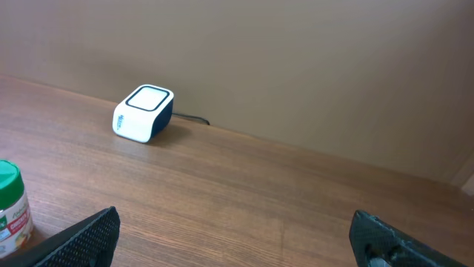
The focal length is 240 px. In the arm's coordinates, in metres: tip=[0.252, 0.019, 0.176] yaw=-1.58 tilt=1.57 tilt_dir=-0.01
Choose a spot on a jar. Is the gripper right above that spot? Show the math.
Jar: at (15, 214)
Where the gripper would land: below the picture
Error right in the picture ≈ -0.196 m
Error up in the picture ≈ 0.111 m
Picture right, in the arm's axes = (cos(yaw), sin(yaw)) = (cos(-1.58), sin(-1.58)) = (-0.009, -1.000)
Picture up, in the arm's axes = (-sin(yaw), cos(yaw)) = (1.000, -0.009)
Move = error right × picture right + error up × picture up = -0.196 × (-0.009, -1.000) + 0.111 × (1.000, -0.009) = (0.113, 0.195) m
Goal = tip + move = (0.252, 0.019) + (0.113, 0.195) = (0.365, 0.214) m
Distance to move = √(0.113² + 0.195²) = 0.225 m
Lined up (within 0.02 m)? 0.225 ≥ 0.02, so no
